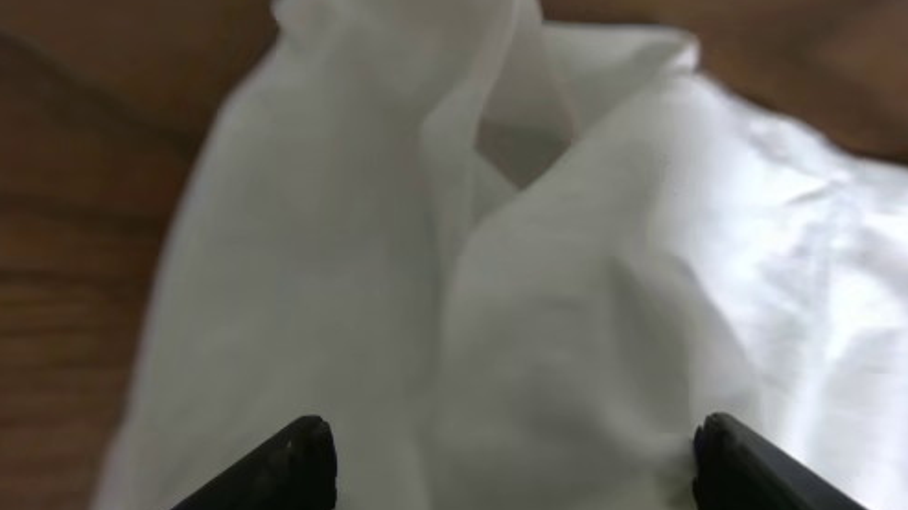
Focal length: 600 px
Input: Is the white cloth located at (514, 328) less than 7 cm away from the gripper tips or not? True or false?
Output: True
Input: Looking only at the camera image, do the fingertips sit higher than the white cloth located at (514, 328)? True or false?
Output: False
